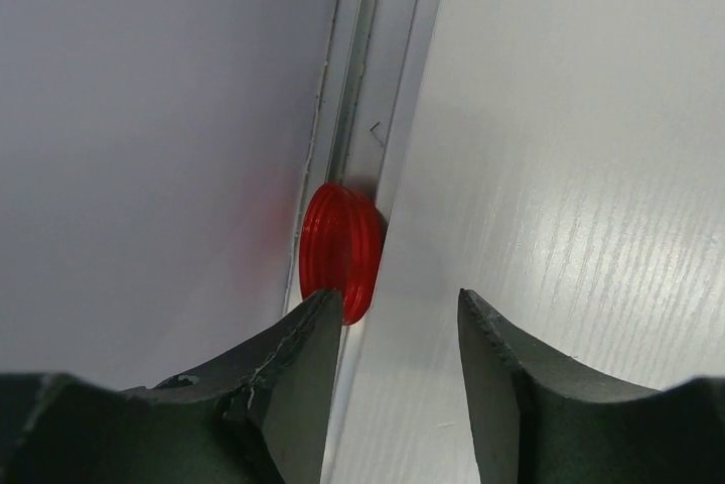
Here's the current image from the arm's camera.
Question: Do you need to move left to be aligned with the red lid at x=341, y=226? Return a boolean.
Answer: true

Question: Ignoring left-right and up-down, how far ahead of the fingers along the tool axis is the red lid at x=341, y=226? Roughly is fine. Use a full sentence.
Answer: Moving straight along its axis, the tool tip reaches the level of the red lid at x=341, y=226 after 4 cm.

